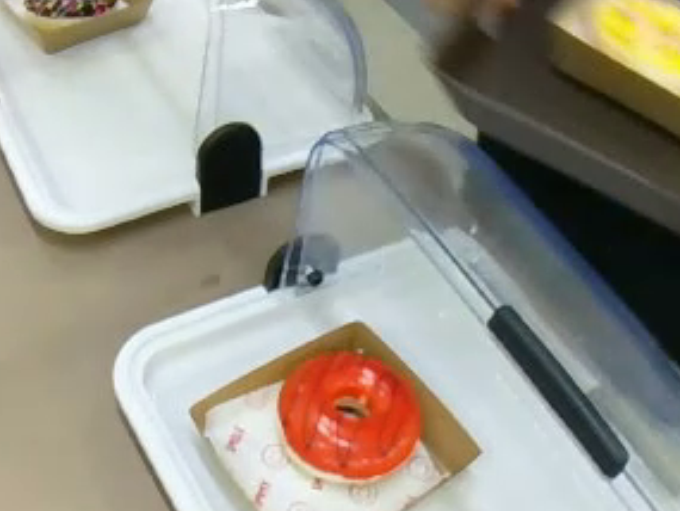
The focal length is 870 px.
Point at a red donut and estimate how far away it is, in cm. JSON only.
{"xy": [351, 421], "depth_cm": 53.9}
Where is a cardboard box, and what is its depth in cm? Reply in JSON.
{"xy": [53, 37], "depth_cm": 74.5}
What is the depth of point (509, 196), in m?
0.489
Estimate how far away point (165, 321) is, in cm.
57.2
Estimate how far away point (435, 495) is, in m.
0.556
